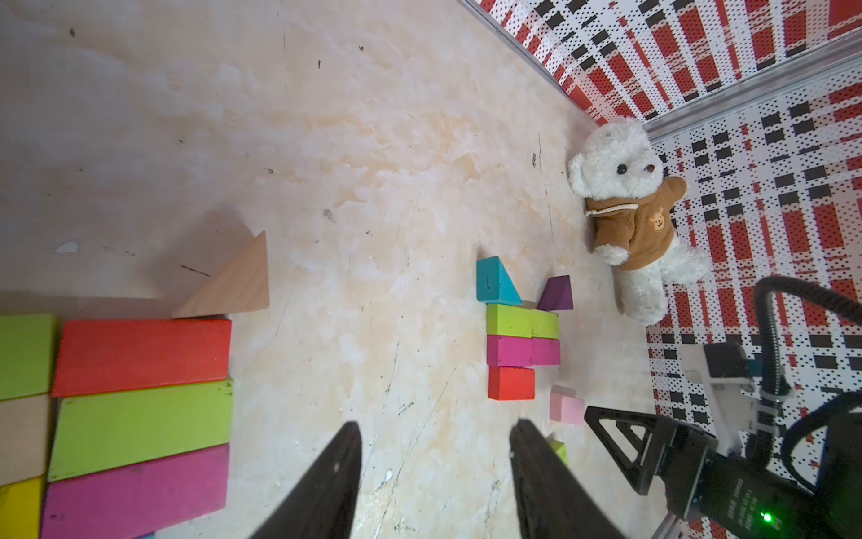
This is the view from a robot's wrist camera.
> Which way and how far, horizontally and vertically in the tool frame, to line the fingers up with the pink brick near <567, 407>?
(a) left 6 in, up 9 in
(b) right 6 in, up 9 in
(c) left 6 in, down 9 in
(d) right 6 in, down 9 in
d
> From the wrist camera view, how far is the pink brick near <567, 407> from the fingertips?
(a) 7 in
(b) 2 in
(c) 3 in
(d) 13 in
d
